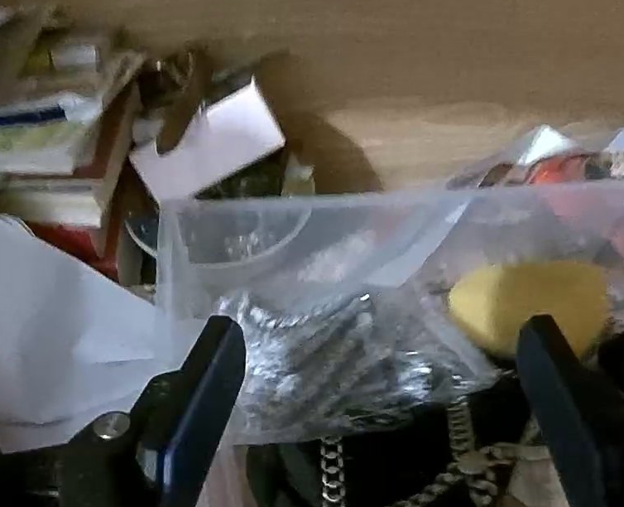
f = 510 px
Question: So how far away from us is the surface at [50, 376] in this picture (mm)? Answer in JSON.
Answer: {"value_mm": 204}

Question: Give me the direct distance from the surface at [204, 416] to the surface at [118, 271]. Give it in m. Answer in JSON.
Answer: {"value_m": 0.166}

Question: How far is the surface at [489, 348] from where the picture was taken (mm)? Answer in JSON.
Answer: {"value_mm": 186}

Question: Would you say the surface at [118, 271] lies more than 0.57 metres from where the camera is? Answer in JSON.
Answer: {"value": false}

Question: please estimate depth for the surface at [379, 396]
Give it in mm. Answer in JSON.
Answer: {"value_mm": 162}

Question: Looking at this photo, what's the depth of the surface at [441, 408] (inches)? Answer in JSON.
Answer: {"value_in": 6.2}

